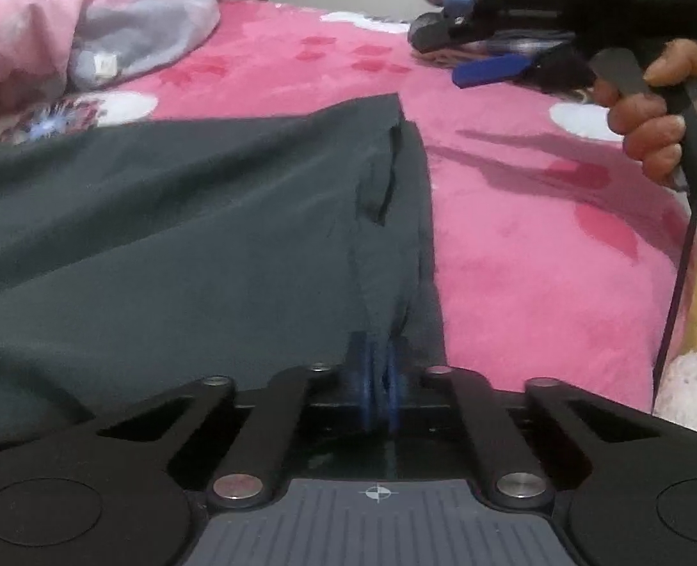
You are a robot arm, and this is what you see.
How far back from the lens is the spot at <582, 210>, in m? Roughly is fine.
0.25m
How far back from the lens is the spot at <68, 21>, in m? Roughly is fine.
0.40m
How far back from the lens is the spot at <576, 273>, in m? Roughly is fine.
0.21m
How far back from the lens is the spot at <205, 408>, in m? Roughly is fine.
0.09m
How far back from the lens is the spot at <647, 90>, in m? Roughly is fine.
0.21m
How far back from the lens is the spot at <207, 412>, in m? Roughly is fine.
0.08m
